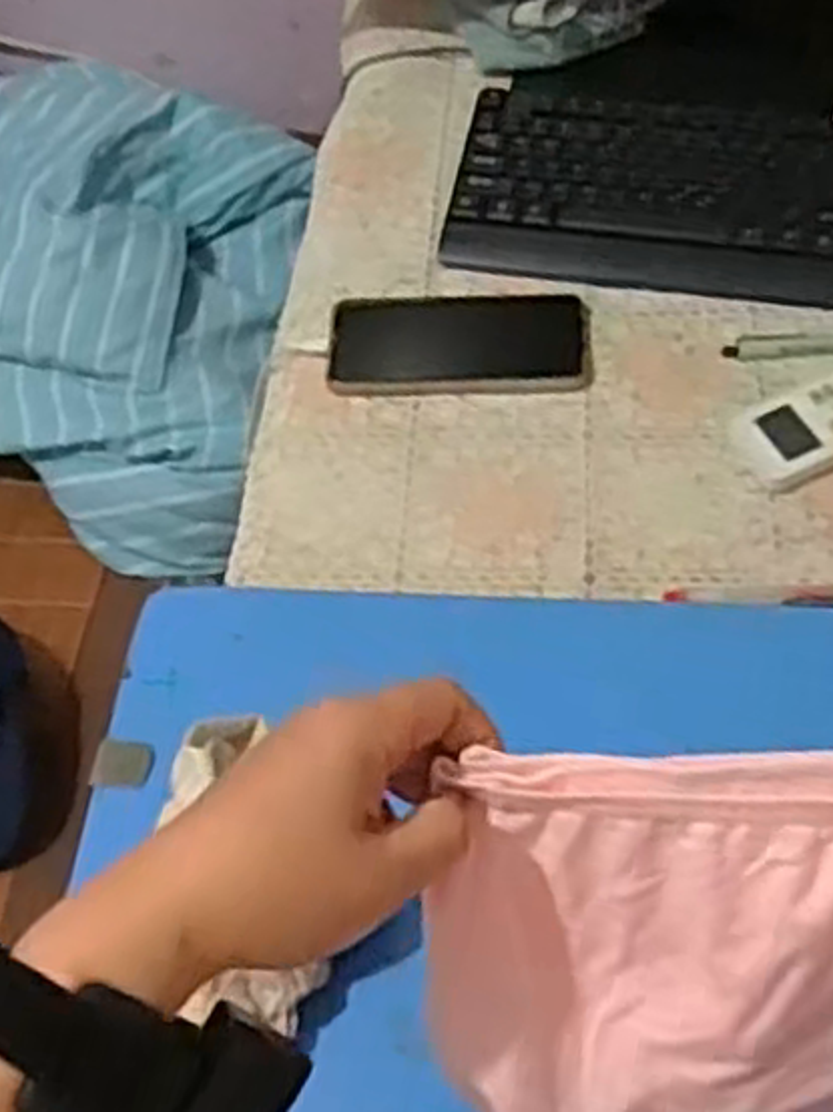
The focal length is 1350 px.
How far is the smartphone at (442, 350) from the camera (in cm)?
86.4
